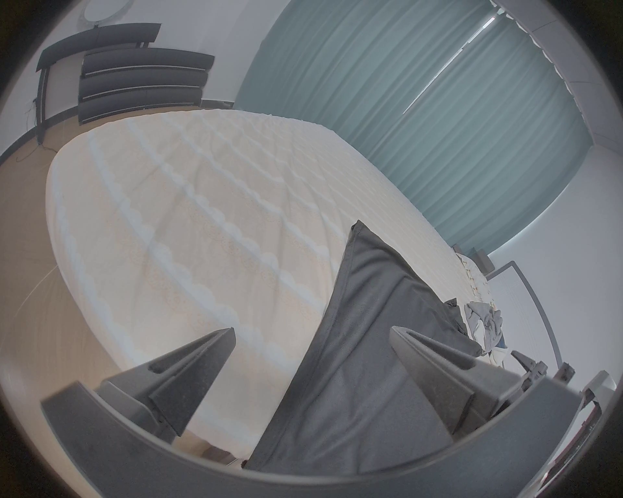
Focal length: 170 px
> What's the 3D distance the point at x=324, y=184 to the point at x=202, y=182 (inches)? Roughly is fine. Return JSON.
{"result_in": 11}
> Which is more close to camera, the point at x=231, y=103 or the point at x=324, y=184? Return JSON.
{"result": "point at x=324, y=184"}
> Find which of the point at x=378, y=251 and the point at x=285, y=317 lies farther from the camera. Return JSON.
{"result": "point at x=378, y=251"}
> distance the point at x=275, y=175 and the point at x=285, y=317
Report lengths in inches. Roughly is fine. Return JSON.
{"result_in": 10}
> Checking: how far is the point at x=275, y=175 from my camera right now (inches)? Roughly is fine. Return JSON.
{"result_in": 12}
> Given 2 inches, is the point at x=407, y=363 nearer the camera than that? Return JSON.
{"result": false}
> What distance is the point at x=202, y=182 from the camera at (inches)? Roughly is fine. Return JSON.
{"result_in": 8}
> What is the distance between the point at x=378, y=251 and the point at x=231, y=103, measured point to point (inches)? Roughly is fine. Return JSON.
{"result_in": 95}
